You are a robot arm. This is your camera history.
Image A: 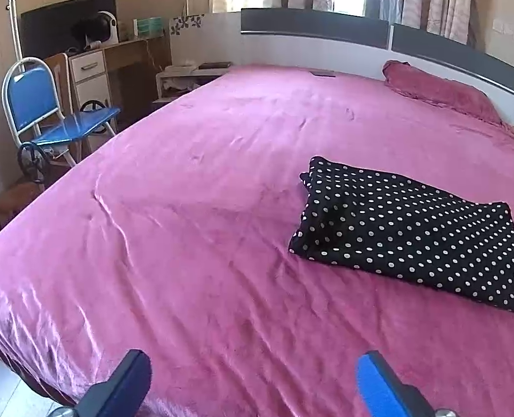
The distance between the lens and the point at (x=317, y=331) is 0.29 m.
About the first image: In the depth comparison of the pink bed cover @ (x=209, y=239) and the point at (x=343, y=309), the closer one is the point at (x=343, y=309).
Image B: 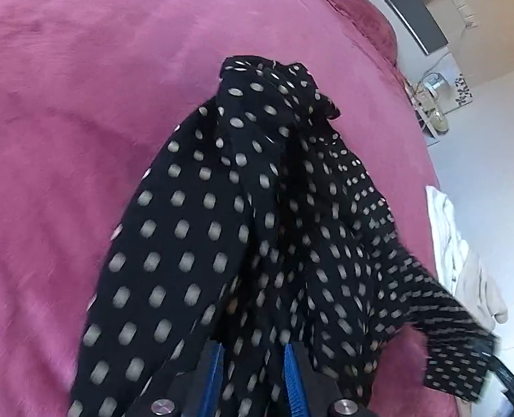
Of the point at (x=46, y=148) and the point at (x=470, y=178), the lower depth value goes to the point at (x=46, y=148).
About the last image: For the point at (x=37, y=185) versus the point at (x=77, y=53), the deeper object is the point at (x=77, y=53).
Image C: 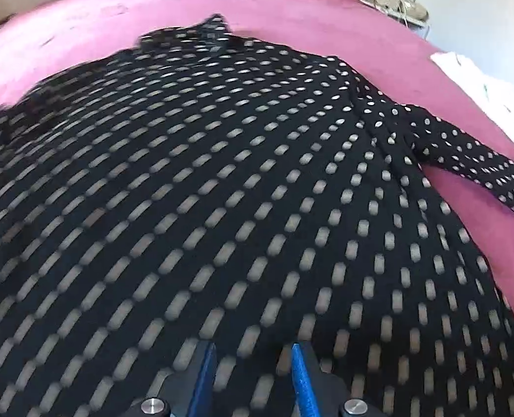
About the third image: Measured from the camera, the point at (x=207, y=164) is 0.22 m away.
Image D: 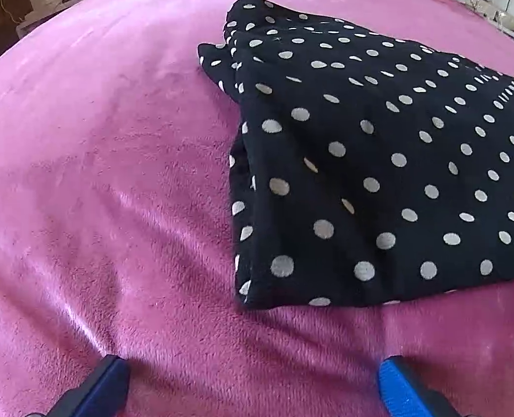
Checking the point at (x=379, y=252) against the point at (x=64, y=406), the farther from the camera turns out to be the point at (x=379, y=252).
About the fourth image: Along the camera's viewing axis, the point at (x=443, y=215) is 0.14 m out.
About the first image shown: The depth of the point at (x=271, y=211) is 0.44 m.
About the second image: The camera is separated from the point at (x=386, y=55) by 1.23 m.
